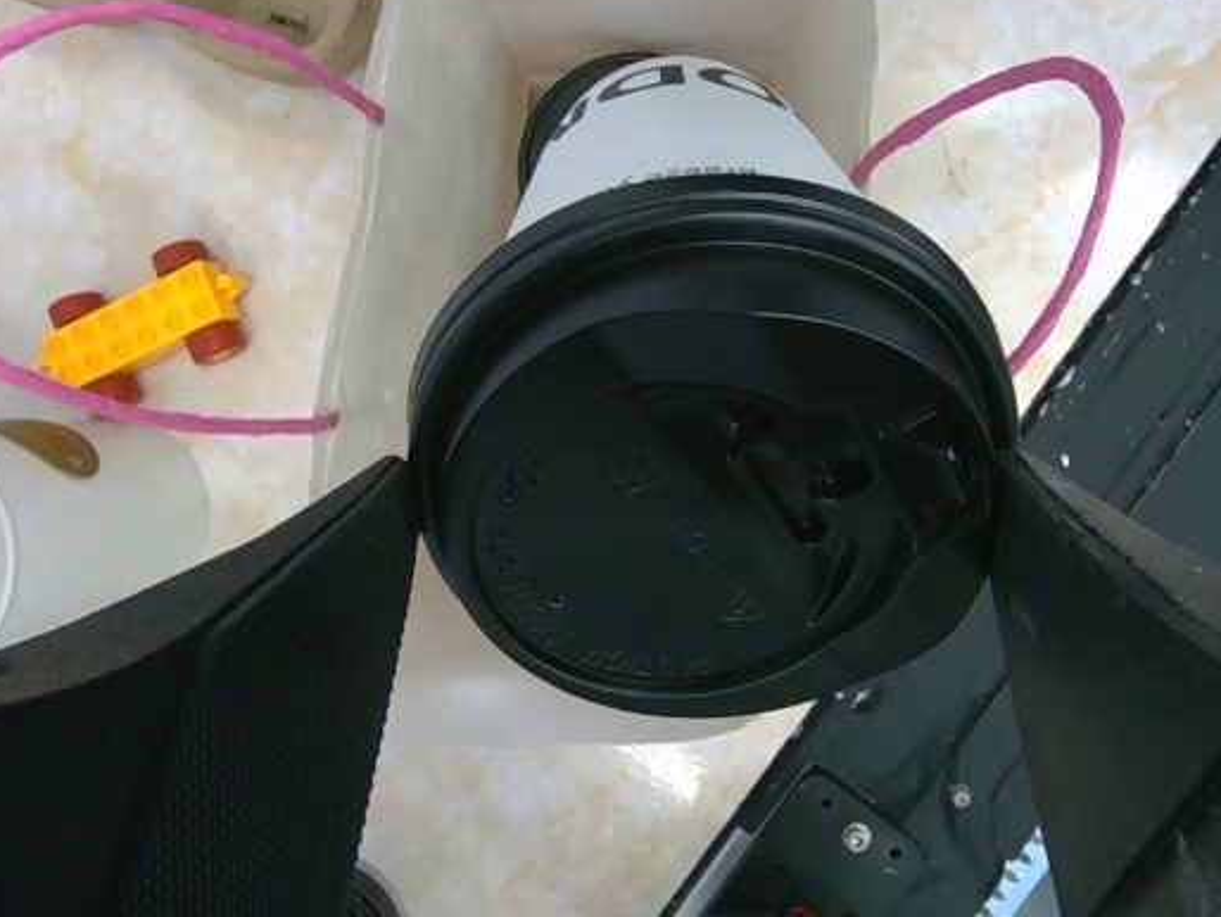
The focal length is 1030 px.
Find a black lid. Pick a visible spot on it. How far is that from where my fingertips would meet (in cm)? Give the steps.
Where the fingertips would meet: pixel (705, 480), depth ~ 14.9 cm
Black lid: pixel (713, 407), depth ~ 13.1 cm
Ahead = object depth - fingertip depth = 13.1 - 14.9 = -1.8 cm
Right of the fingertips ~ 0.1 cm
Down from the fingertips ~ -1.2 cm
Straight-line distance = sqrt(ahead**2 + right**2 + down**2) = sqrt((-1.8)**2 + 0.1**2 + (-1.2)**2) = 2.2 cm
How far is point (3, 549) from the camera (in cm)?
40.4
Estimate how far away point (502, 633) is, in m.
0.147
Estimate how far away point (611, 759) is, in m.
0.515
